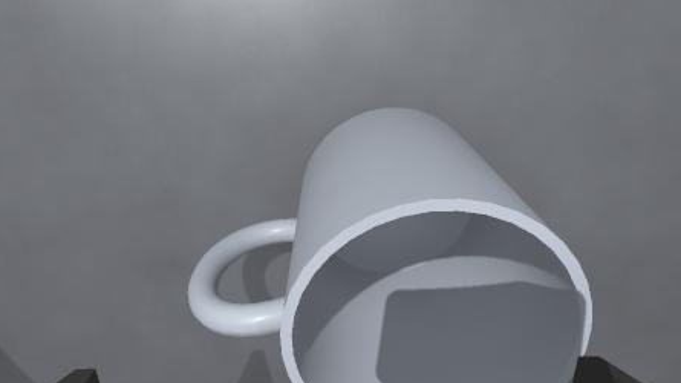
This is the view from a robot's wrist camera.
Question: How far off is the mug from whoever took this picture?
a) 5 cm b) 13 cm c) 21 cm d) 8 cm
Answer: c

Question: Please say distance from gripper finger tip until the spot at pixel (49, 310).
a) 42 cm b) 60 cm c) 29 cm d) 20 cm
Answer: d

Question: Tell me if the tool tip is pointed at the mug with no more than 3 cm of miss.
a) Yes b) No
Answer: b

